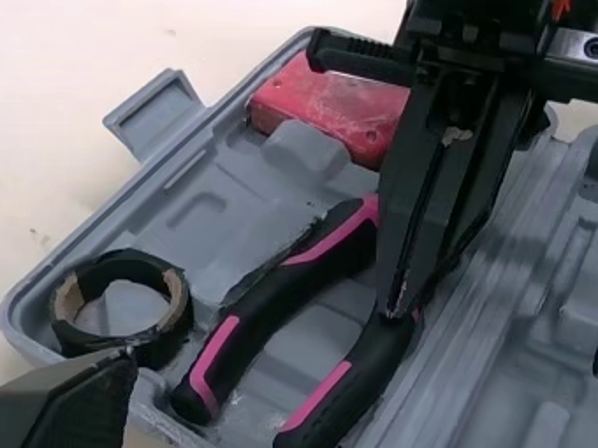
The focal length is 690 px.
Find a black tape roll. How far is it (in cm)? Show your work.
Location: (153, 345)
Endpoints: (51, 295), (190, 316)
Size in pixels = sqrt((190 - 51)^2 + (316 - 295)^2) = 141 px
Actual size ≈ 4.4 cm
Depth = focal length * actual size / size in pixels = 690 * 4.4 / 141 = 21.5 cm
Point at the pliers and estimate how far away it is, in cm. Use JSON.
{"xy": [335, 250], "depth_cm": 22.0}
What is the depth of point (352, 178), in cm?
26.0
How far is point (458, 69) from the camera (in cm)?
19.5
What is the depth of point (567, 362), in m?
0.204
